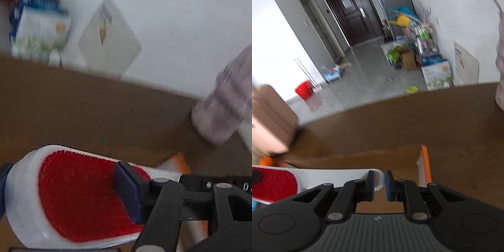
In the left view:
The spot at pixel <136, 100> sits 557 millimetres from the camera.
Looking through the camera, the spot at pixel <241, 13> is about 838 millimetres away.
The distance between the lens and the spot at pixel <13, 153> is 261 millimetres.
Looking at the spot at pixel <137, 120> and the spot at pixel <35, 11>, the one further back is the spot at pixel <35, 11>.
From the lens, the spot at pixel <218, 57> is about 908 millimetres away.
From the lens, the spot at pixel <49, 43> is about 1583 millimetres away.
